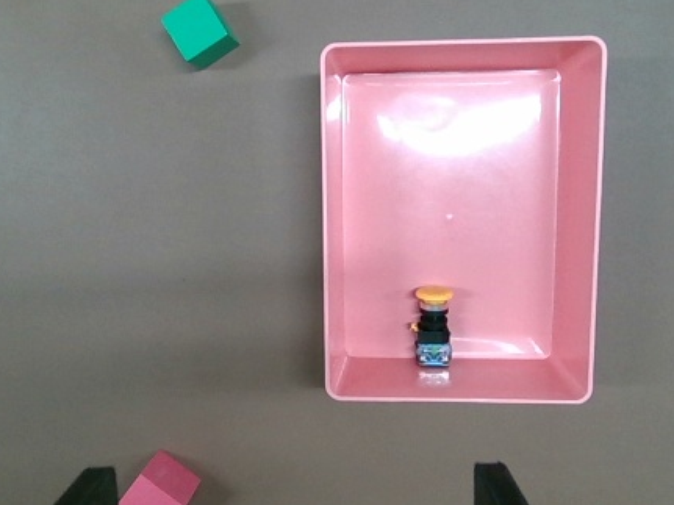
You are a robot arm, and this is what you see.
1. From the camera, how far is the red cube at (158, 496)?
Looks like 64.1 cm.
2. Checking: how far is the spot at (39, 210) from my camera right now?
The camera is 66.4 cm from the spot at (39, 210).
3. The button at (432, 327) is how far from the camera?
61.7 cm or so.
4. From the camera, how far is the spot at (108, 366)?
Roughly 68.5 cm.
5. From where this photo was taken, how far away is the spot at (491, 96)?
The spot at (491, 96) sits about 60.6 cm away.
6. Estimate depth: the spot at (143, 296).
Roughly 66.9 cm.
